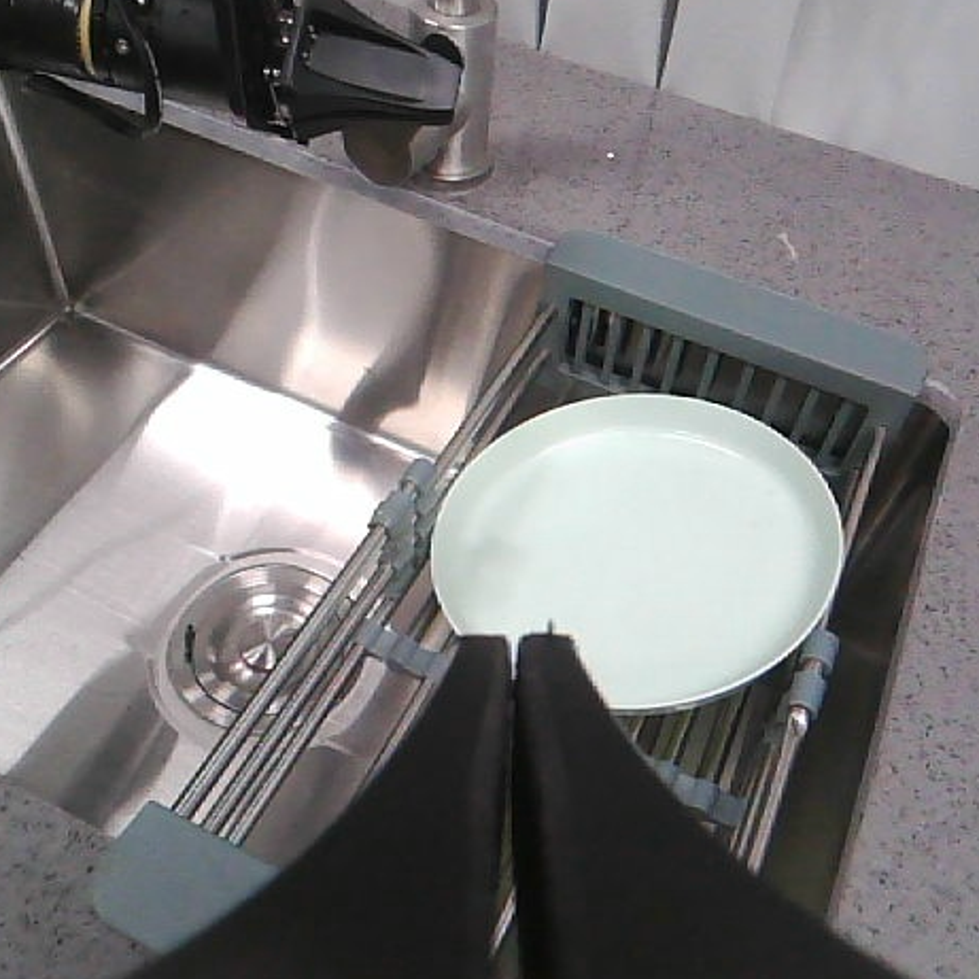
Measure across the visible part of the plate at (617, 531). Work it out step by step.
True size ~ 17.5 cm
Endpoints: (474, 460), (810, 628)
Apparent size = sqrt((810 - 474)**2 + (628 - 460)**2) = 376 px
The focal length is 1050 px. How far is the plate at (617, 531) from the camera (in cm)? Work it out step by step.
Depth = focal length * true size / apparent size = 1050 * 17.5 / 376 = 48.9 cm
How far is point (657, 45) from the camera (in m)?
0.633
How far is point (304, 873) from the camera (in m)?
0.071
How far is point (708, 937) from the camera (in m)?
0.064
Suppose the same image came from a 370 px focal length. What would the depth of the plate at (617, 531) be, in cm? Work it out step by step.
Depth = focal length * true size / apparent size = 370 * 17.5 / 376 = 17.2 cm
